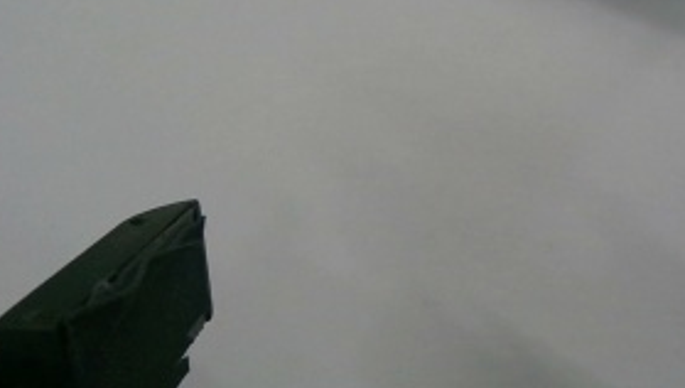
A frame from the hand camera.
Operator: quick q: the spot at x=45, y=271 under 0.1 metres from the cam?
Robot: No
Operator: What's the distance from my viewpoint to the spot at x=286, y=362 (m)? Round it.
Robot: 0.14 metres
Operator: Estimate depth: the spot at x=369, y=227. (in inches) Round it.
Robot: 6 inches
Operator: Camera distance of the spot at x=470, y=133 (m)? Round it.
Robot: 0.17 metres
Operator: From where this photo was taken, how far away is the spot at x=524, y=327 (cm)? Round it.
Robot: 14 centimetres
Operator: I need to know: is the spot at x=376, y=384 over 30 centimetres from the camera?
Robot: No
